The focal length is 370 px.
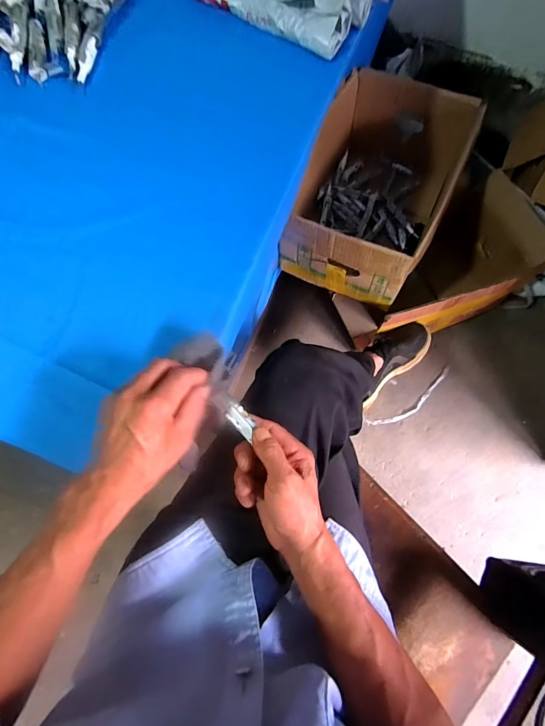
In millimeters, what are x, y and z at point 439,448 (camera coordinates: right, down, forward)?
(456, 234, 983)

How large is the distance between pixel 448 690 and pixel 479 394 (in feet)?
2.325

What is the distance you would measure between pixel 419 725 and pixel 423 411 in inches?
31.62

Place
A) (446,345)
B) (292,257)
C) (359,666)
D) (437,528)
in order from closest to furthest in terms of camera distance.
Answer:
1. (359,666)
2. (292,257)
3. (437,528)
4. (446,345)

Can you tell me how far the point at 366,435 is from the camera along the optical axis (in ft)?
3.266

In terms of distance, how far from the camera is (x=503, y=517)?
93.3 centimetres

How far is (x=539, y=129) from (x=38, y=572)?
1286 millimetres

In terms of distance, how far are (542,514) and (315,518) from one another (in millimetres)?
899

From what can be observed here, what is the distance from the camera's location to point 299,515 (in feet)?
1.099

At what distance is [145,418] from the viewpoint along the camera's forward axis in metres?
0.307

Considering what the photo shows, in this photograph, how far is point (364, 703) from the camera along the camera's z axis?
297 millimetres

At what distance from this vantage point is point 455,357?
103.4 cm

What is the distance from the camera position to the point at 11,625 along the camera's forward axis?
10.77 inches

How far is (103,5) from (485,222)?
0.936m

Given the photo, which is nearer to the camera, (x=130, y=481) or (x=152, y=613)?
(x=130, y=481)

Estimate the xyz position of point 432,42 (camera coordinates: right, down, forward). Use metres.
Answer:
(0.407, -0.811, 0.951)

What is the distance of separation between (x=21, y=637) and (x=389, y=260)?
0.701 metres

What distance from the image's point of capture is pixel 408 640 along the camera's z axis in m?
0.519

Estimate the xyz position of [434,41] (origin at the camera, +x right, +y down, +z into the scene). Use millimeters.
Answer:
(410, -811, 949)

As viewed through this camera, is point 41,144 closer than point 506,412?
Yes

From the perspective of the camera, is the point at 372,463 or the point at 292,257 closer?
the point at 292,257

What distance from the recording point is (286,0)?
1.617 feet

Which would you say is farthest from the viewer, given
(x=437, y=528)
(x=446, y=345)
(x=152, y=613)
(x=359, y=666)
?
(x=446, y=345)
